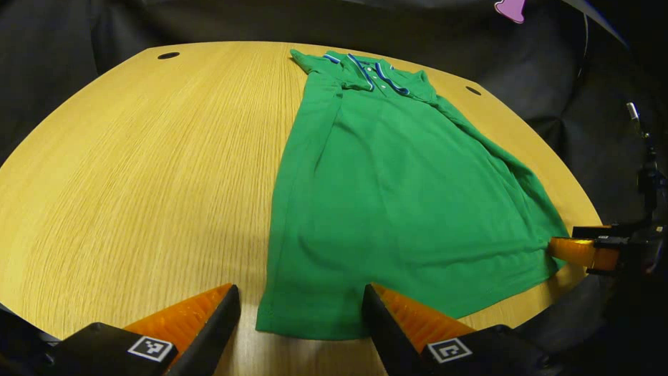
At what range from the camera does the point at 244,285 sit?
0.409 feet

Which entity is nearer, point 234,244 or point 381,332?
point 381,332

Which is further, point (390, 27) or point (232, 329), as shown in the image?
point (390, 27)

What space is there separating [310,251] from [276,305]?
47 mm

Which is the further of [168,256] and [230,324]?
[168,256]

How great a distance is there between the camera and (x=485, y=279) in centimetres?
15.7

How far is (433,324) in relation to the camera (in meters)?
0.083

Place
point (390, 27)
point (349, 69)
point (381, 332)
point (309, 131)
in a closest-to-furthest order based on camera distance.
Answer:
point (381, 332) → point (309, 131) → point (349, 69) → point (390, 27)

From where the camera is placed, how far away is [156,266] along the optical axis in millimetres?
114

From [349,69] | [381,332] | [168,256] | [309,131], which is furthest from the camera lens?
[349,69]

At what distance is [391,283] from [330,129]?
0.181m

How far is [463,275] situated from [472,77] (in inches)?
31.85

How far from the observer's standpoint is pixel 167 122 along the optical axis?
20.3 centimetres

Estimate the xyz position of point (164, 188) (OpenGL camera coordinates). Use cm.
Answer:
(-14.2, 0.0, -15.5)

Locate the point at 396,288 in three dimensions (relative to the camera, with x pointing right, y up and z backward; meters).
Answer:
(0.045, -0.079, -0.143)

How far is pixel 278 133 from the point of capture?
0.738ft

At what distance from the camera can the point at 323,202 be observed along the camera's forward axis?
0.176 metres

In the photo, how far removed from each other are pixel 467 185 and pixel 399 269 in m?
0.144

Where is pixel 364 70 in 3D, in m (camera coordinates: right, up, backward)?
(0.060, 0.232, -0.352)

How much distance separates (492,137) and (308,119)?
33.4cm

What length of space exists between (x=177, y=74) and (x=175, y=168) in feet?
0.877

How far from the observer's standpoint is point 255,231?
15.2 centimetres

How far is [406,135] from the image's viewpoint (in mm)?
263
